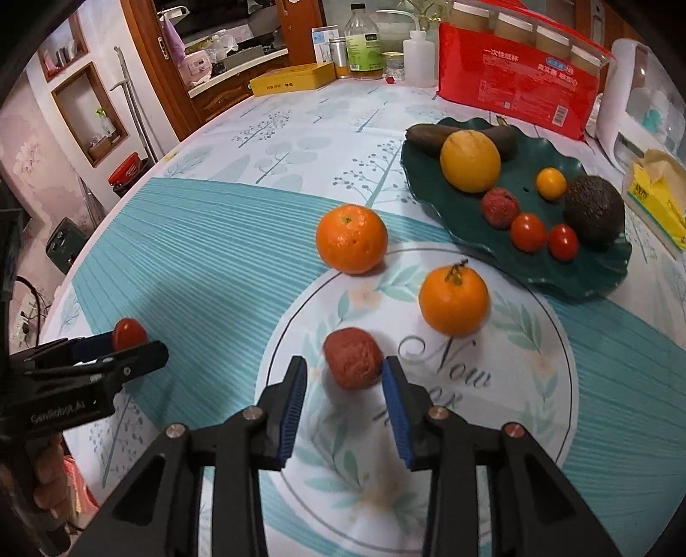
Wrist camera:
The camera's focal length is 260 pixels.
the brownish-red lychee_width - 2.6 cm.
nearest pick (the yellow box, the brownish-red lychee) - The brownish-red lychee.
